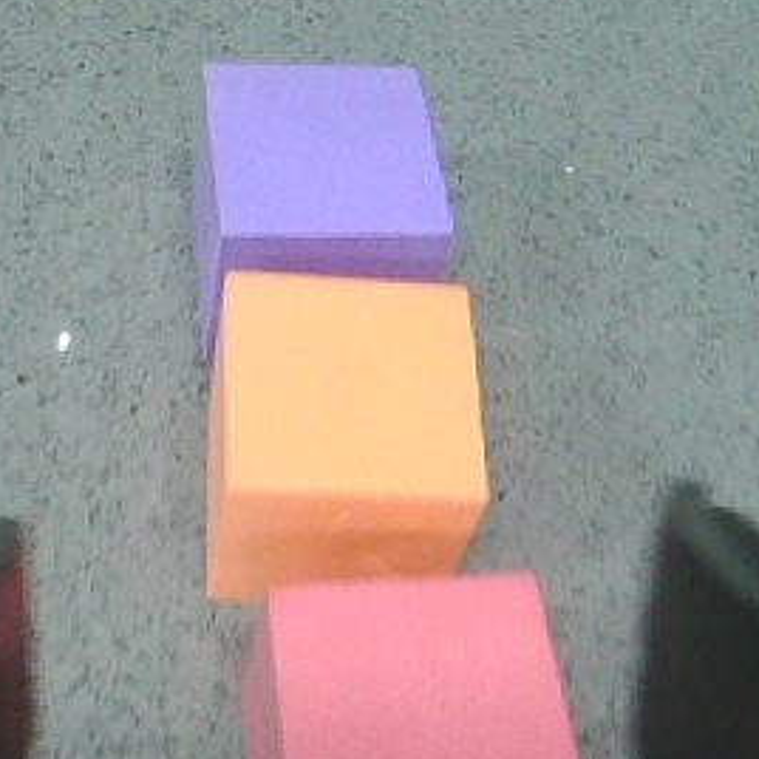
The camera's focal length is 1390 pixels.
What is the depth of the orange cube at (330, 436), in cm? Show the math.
Actual size ≈ 6.1 cm
Edges: (210, 436), (482, 436)
Size in the image = 482 - 210 = 272 px
Depth = focal length * actual size / size in the image = 1390 * 6.1 / 272 = 31.2 cm
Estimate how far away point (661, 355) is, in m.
0.41
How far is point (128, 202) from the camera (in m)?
0.42
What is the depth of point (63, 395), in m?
0.38
